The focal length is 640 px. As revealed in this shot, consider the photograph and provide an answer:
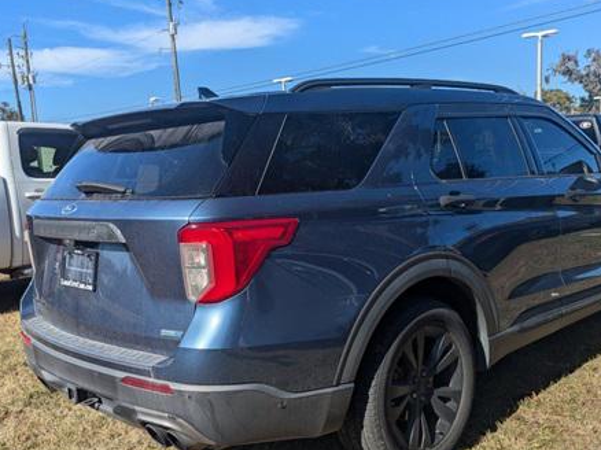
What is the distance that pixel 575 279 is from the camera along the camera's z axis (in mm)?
3970

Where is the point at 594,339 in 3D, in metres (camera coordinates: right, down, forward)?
(2.28, 0.89, 4.80)

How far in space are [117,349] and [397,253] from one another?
4.07ft

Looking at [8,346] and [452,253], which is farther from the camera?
[8,346]

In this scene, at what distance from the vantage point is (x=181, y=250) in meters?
2.41

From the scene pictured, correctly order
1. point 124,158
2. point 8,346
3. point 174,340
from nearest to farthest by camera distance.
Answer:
point 174,340 < point 124,158 < point 8,346

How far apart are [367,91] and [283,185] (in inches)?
32.3

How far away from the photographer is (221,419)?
240 cm

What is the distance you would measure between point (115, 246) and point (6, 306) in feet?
16.0

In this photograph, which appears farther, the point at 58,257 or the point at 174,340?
the point at 58,257

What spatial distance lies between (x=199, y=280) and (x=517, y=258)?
1.90 metres

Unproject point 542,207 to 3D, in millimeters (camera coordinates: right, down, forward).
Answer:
(1423, -101, 3657)

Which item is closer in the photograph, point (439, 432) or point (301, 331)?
point (301, 331)

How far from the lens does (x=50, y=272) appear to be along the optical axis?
314 centimetres

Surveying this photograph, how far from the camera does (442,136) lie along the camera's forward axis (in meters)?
3.23

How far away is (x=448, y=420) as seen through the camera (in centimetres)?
311

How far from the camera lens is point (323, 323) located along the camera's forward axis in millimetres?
2505

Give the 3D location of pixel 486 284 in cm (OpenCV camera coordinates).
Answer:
(96, 31, 322)

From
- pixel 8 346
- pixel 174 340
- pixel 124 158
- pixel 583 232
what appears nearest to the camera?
pixel 174 340

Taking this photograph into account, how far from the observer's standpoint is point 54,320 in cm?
313

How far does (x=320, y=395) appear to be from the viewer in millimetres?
2552

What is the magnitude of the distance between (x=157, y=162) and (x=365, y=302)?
1065 millimetres

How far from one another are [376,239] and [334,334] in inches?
17.8
